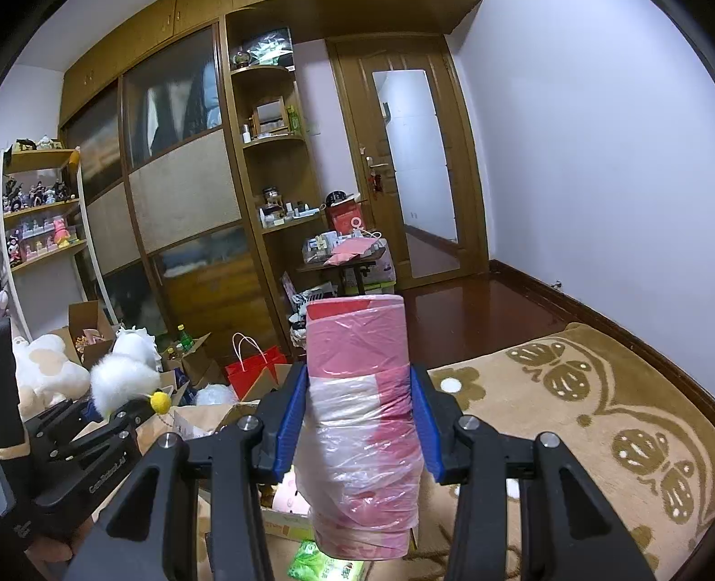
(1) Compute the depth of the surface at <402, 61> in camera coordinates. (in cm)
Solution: I'd estimate 152.7 centimeters.
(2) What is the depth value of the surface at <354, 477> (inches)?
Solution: Looks like 3.7 inches.
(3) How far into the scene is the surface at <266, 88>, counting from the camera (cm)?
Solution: About 121.4 centimeters.
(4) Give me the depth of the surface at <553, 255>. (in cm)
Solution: I'd say 133.5 centimeters.
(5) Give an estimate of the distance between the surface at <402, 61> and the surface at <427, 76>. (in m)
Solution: Best guess: 0.220 meters.
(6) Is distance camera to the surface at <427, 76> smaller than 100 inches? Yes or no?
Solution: Yes.
